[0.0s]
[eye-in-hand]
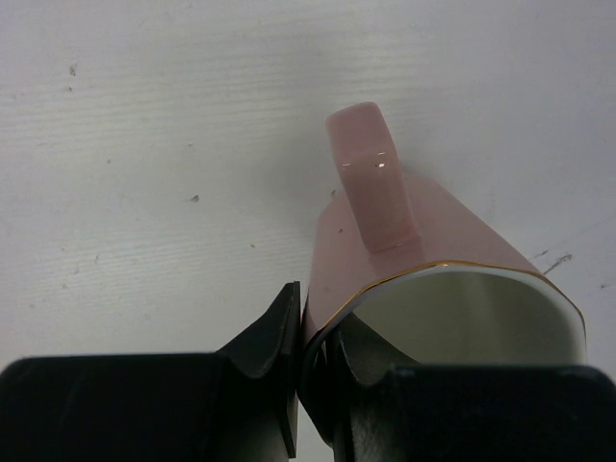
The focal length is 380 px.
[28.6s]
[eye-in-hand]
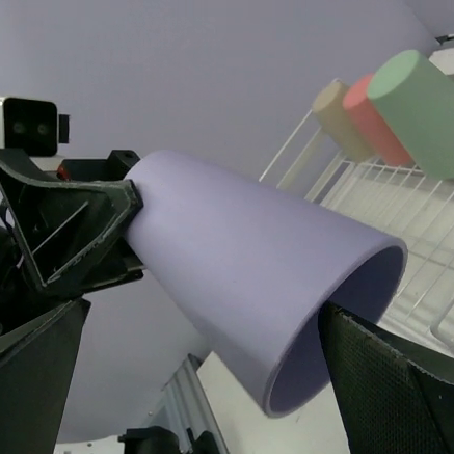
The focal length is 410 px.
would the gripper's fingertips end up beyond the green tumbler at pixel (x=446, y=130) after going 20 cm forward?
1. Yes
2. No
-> 2
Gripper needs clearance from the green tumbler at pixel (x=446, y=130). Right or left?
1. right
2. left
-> 2
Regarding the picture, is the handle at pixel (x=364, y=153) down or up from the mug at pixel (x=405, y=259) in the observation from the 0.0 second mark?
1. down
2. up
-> 2
